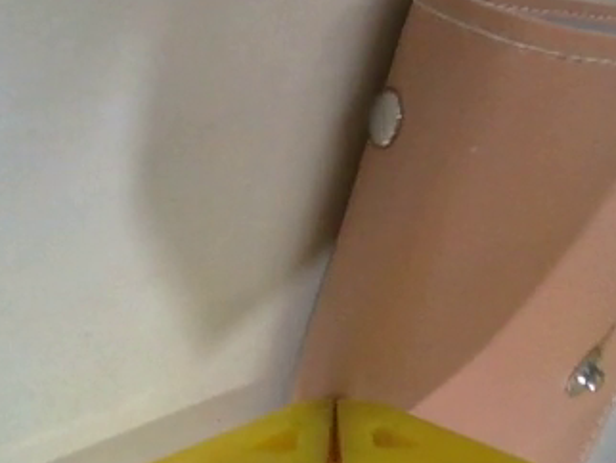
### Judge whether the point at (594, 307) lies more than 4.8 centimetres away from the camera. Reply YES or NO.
YES

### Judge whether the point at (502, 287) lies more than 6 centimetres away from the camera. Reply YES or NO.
YES

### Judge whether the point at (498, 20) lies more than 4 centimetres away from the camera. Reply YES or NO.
YES

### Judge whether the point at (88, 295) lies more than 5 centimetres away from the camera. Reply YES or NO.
YES

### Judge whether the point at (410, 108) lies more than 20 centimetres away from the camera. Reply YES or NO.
NO

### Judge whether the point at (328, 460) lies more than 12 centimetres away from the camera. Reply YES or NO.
NO

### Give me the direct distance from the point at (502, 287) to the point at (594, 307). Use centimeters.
Roughly 2.7 centimetres

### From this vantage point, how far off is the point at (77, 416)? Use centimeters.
Roughly 7.9 centimetres

